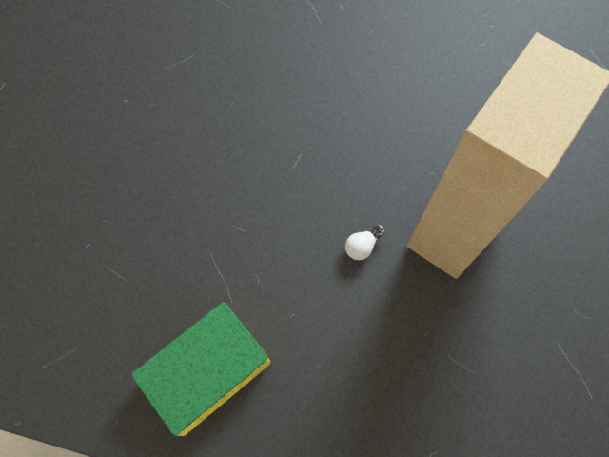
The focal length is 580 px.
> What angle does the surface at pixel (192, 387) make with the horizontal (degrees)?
0
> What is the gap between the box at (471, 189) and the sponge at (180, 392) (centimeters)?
18.8
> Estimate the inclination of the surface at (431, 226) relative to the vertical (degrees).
0
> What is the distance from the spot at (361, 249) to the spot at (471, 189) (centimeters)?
16.9
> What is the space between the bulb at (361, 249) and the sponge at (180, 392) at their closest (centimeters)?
13.1
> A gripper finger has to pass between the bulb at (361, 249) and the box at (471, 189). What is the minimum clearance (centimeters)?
2.6
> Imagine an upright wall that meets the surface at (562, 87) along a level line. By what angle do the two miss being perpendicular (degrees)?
0
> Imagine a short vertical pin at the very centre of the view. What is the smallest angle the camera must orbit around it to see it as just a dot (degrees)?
21
